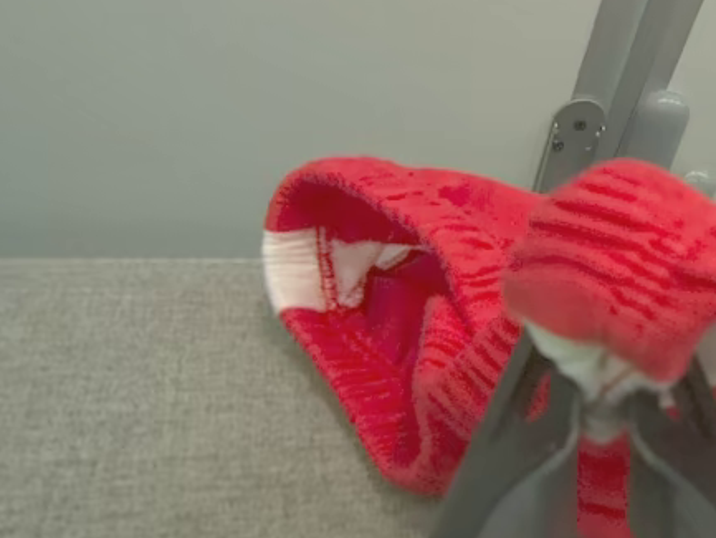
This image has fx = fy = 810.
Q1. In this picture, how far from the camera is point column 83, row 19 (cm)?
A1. About 46.2 cm

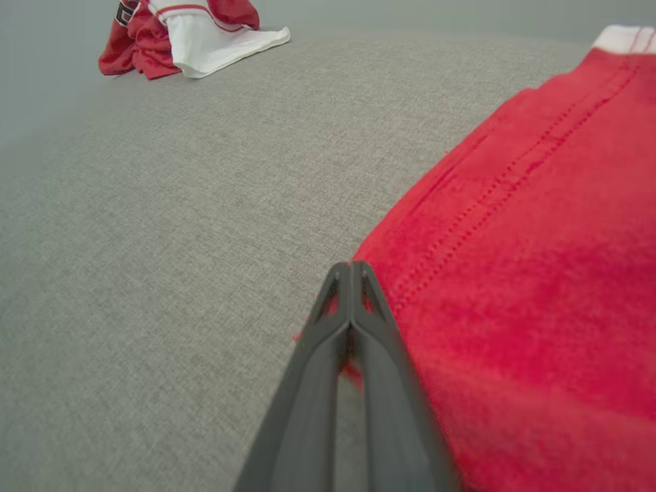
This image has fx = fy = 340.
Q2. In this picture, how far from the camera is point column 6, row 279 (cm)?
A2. About 20.0 cm

